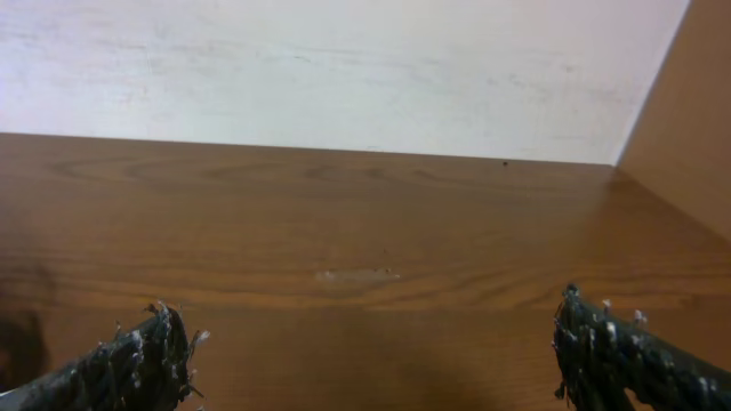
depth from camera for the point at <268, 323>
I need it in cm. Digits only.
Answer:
29.9
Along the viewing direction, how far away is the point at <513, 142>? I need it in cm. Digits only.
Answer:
63.9
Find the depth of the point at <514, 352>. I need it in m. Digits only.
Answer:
0.298
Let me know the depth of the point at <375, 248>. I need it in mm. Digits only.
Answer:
397
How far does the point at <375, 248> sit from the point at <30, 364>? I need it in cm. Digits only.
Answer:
28.8
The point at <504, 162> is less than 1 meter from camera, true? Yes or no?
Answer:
Yes
